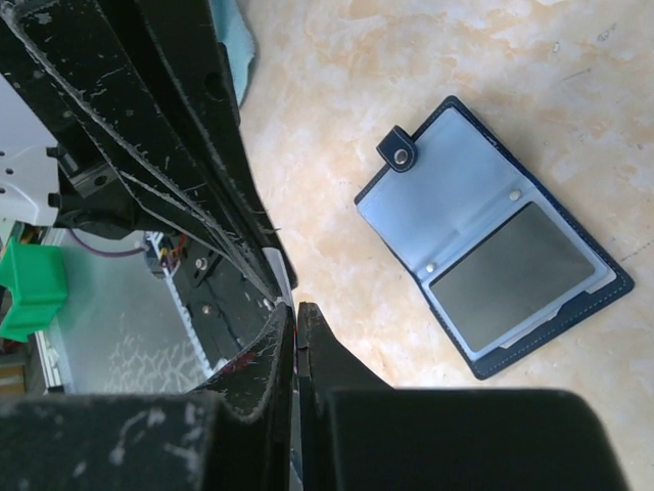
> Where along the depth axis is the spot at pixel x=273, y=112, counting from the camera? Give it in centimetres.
43.4
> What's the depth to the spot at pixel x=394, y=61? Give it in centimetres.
34.3
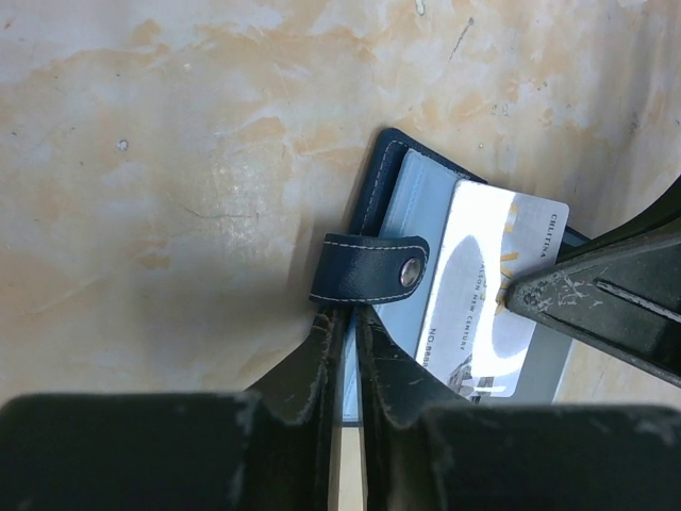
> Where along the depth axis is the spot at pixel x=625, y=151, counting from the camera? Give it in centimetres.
24.8
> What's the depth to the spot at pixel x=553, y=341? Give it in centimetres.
22.4
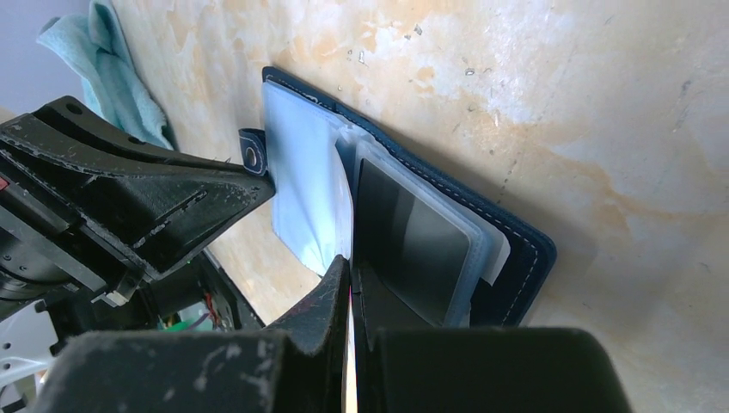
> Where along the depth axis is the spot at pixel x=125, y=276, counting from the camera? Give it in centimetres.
19.7
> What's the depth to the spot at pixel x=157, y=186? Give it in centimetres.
19.5
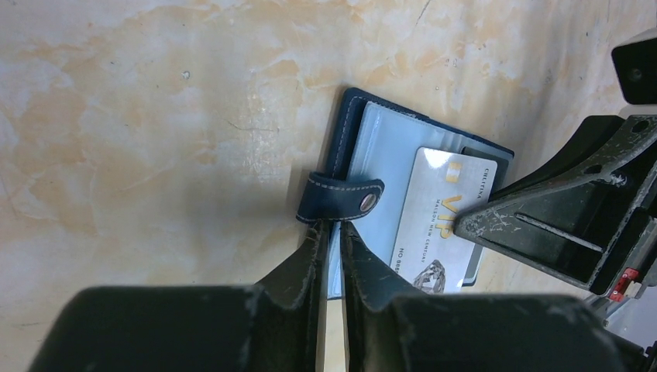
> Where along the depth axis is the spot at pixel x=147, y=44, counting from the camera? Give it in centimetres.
10.4
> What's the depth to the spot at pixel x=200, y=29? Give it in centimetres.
11.1
